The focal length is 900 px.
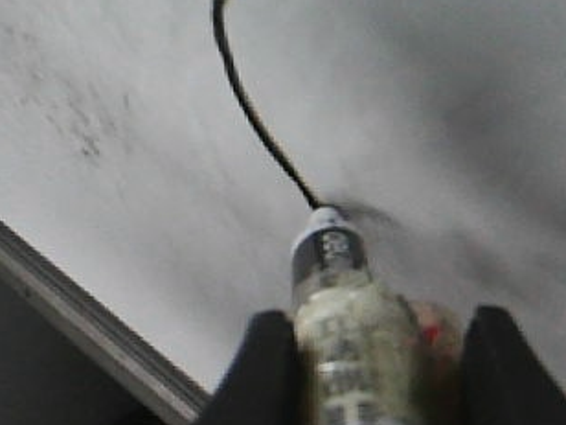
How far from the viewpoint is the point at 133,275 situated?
25.1 cm

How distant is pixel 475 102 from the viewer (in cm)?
15.4

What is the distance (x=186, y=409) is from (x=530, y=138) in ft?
0.486

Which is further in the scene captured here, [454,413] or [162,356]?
[162,356]

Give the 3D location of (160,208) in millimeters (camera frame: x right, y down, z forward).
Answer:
(-30, -1, 227)

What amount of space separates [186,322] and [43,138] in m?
0.061

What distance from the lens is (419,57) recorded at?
6.14 inches

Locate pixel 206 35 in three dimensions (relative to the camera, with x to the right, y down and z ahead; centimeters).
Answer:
(-1.6, -3.6, 18.6)

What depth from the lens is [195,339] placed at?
0.248 m

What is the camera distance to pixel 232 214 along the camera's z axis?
0.211 m

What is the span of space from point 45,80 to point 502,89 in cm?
12.5

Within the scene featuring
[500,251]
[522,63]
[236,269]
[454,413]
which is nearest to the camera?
[454,413]

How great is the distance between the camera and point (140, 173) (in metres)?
0.225

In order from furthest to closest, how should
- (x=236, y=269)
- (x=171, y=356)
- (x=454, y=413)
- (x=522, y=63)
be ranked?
(x=171, y=356) → (x=236, y=269) → (x=522, y=63) → (x=454, y=413)

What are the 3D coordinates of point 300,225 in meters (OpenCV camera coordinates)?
(0.004, 0.003, 0.199)

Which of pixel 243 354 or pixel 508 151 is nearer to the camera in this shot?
pixel 243 354

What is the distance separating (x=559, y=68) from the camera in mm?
140

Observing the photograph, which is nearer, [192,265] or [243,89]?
[243,89]

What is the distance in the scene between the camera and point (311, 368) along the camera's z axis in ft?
0.326

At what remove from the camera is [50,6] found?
0.695 ft

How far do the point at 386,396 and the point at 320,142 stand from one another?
94mm
